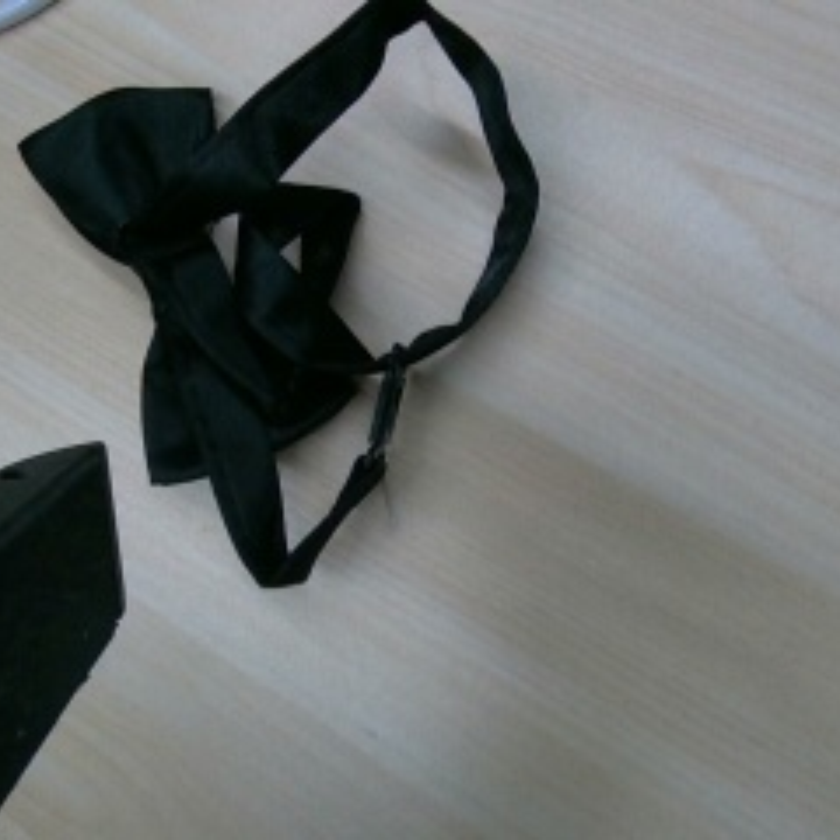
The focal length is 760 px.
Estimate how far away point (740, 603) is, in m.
0.159
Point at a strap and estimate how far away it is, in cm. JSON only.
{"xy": [257, 358], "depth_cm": 16.1}
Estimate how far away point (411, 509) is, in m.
0.173
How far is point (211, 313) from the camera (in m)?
0.160
